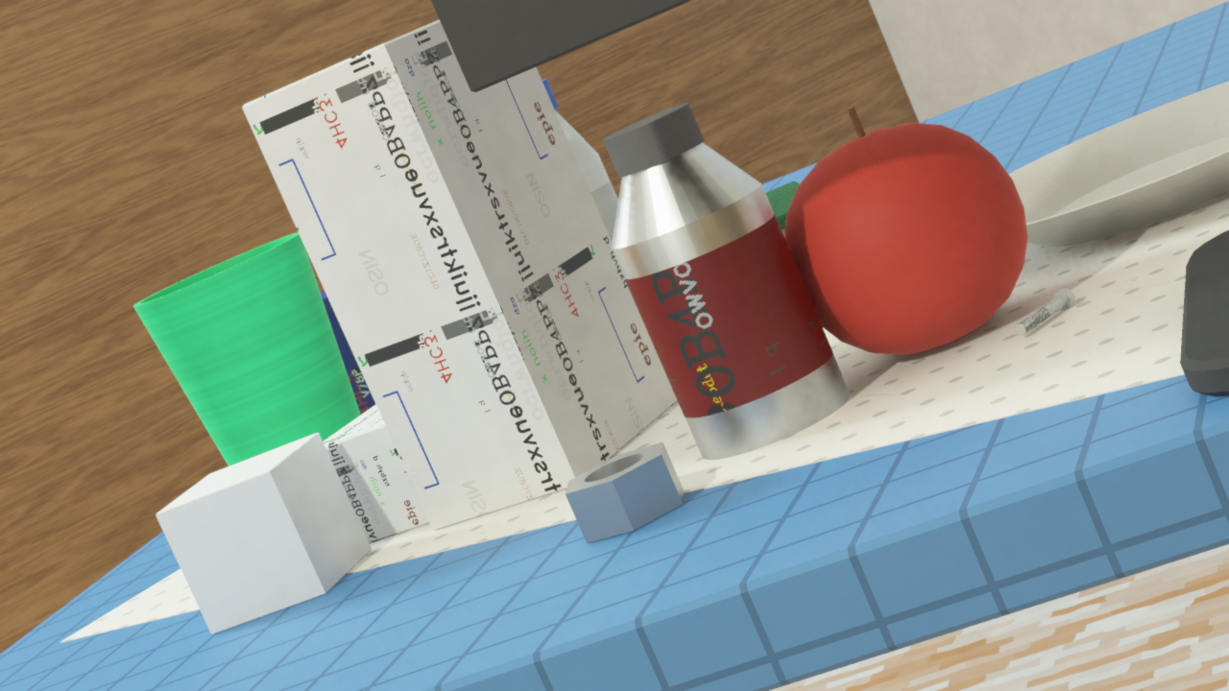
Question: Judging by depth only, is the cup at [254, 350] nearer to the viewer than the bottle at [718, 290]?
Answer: No.

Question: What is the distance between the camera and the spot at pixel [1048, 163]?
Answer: 1029 millimeters.

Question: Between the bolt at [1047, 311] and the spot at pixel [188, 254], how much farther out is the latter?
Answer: 3305 millimeters.

